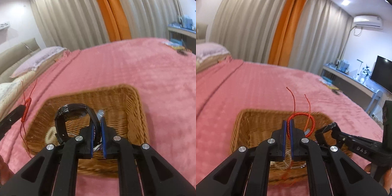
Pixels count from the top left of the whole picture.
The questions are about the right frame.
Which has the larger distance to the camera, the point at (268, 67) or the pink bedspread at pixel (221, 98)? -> The point at (268, 67).
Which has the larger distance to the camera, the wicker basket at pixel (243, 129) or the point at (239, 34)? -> The point at (239, 34).
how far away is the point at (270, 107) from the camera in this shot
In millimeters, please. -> 366 mm.
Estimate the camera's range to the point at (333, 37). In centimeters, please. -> 178.9 cm.
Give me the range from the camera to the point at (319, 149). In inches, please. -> 2.6 in.
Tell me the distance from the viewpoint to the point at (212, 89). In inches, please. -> 12.4 in.
